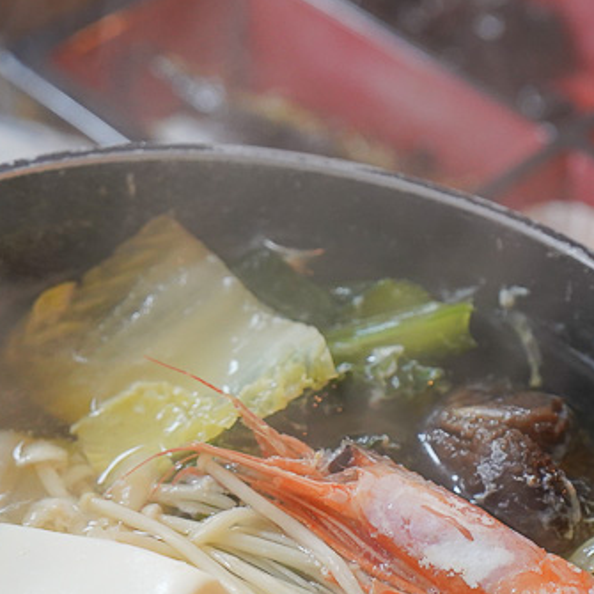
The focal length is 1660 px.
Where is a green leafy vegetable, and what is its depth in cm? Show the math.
Location: (160, 348)
Edge pixels: (15, 355), (323, 344)
Size in pixels = √((323 - 15)² + (355 - 344)²) = 308 px
Actual size ≈ 4.8 cm
Distance from the camera = focal length × actual size / size in pixels = 1660 × 4.8 / 308 = 25.9 cm
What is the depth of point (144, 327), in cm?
25.9
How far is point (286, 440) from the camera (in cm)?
25.2
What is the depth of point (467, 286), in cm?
26.0
